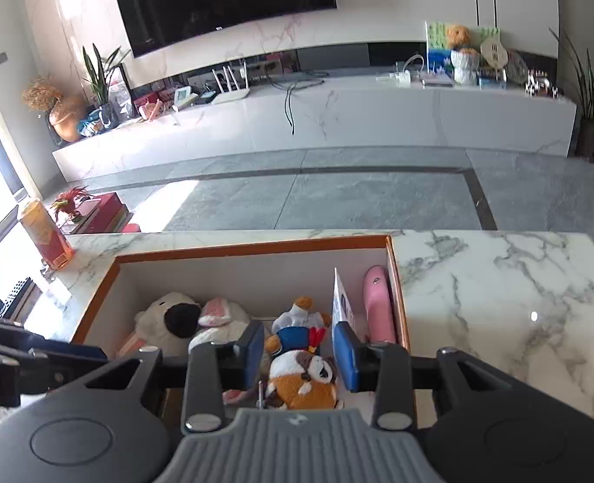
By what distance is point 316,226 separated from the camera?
1.096 m

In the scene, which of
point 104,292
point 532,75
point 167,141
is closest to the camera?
point 104,292

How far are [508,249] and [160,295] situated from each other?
429 mm

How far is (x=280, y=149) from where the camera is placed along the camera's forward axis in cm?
159.8

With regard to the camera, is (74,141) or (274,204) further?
(74,141)

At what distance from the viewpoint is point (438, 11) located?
1131 millimetres

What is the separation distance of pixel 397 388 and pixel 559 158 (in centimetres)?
175.4

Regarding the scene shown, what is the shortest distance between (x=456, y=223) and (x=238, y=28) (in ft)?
4.569

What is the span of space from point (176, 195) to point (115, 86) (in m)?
1.026

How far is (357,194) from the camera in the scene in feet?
3.937

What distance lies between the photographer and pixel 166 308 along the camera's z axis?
29.3cm

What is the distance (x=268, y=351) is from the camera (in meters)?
0.259

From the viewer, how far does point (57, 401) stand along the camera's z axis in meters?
0.052

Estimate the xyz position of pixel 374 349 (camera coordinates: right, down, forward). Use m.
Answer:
(0.022, 0.030, 0.087)

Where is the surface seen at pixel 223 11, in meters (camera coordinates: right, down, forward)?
(-0.361, -1.117, 1.269)

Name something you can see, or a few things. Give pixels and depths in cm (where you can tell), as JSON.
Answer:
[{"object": "box", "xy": [253, 246], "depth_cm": 27.9}, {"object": "orange-and-white plush", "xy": [301, 375], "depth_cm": 23.3}, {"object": "pink case", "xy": [377, 305], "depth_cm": 23.7}, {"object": "packet", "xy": [341, 301]}, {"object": "orange can", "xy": [45, 236], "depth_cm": 48.2}, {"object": "marble table", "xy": [523, 328], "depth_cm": 27.7}]

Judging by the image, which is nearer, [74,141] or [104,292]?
[104,292]

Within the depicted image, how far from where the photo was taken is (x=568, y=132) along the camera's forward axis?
110.1 cm
